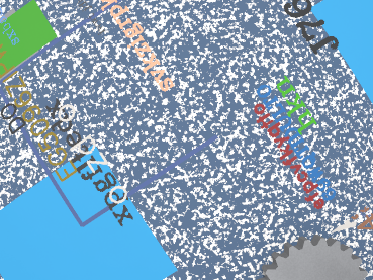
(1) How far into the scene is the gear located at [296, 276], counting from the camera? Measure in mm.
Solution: 172 mm.
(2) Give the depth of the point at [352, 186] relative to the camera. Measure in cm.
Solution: 18.4 cm.
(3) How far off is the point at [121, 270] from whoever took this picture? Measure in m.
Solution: 0.181 m.
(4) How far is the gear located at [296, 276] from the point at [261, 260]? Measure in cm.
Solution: 1.9 cm.
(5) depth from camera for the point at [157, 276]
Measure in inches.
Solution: 7.1 in.
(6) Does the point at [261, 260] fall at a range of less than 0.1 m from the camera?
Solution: No.
